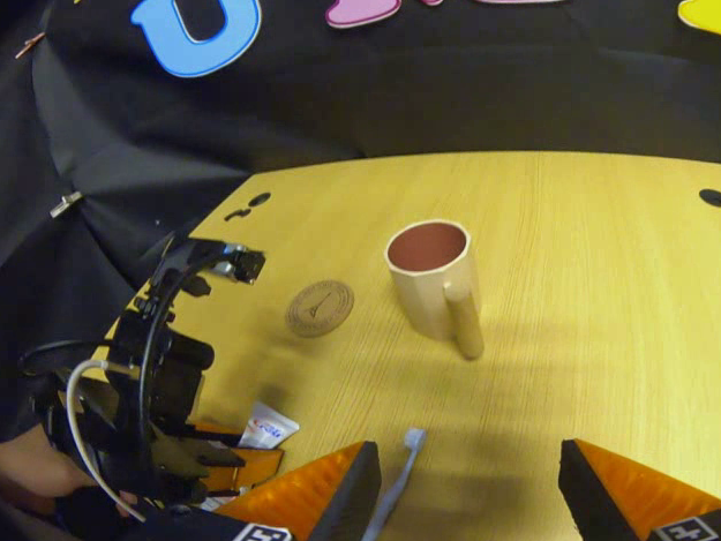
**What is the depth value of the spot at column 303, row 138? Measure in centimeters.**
71.7

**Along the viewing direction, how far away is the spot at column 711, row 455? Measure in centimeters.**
14.4

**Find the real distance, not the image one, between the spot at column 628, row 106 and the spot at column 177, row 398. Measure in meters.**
0.675

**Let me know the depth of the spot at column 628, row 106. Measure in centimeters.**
40.5

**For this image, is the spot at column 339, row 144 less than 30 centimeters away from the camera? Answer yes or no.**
No

